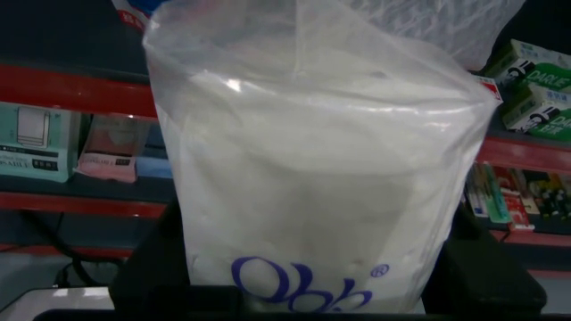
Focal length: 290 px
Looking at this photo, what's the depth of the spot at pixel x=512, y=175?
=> 35.3 in
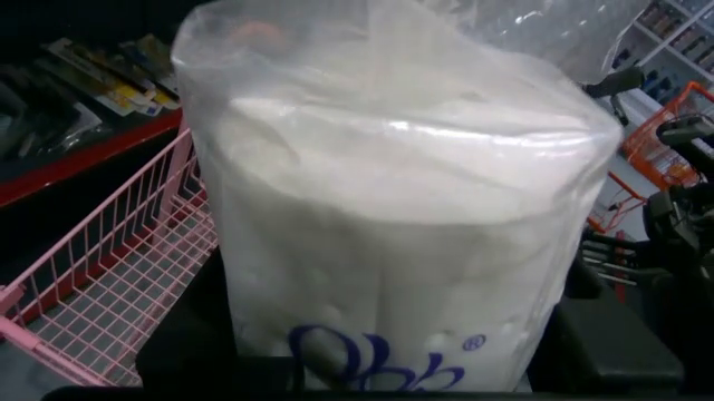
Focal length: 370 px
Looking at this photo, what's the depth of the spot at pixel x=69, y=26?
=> 35.7 in
